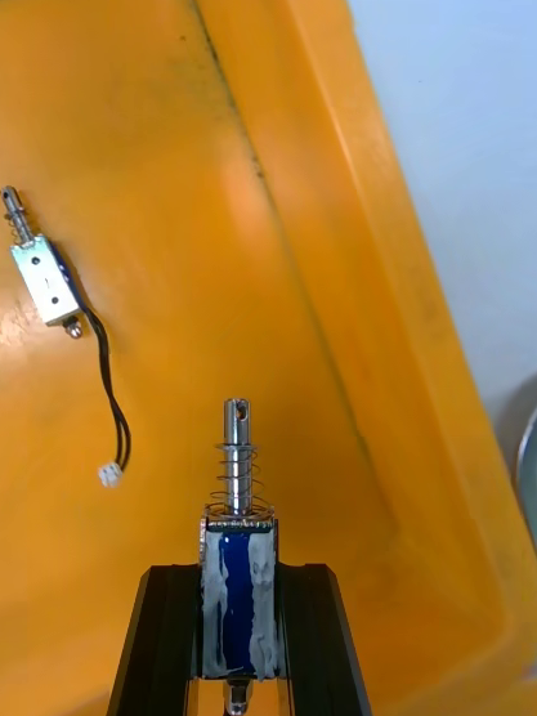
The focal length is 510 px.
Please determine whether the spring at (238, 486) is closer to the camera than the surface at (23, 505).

yes

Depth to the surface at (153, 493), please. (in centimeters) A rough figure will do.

approximately 21 centimeters

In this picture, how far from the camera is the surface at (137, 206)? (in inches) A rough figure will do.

approximately 8 inches

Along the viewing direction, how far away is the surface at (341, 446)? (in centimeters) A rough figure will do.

approximately 22 centimeters

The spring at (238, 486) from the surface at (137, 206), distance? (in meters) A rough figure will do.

approximately 0.13 meters

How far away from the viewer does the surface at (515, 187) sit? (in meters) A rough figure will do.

approximately 0.23 meters

